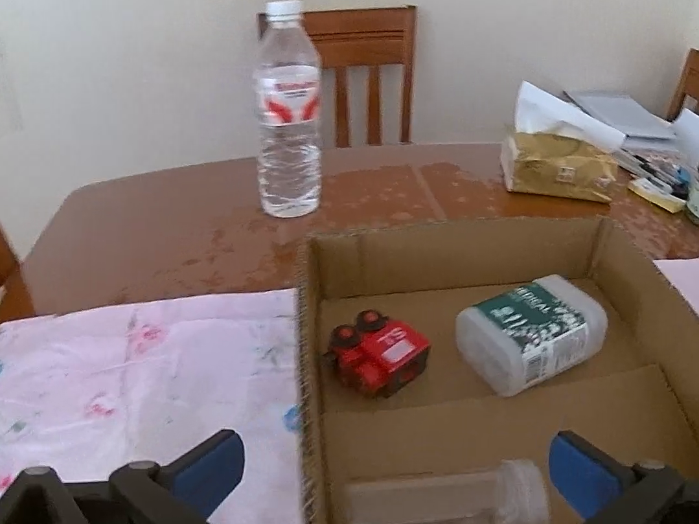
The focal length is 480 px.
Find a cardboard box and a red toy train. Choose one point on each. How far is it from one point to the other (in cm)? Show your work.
Cardboard box: pixel (663, 393), depth ~ 30.2 cm
Red toy train: pixel (375, 355), depth ~ 29.0 cm
Gap in the image plane ~ 20.3 cm
Depth gap = 30.2 - 29.0 = 1.2 cm
Straight-line distance = sqrt(gap in the image plane**2 + depth gap**2) = sqrt(20.3**2 + 1.2**2) = 20.3 cm
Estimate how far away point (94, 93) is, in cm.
98.6
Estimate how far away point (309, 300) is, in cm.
29.4
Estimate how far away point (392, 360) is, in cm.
28.9
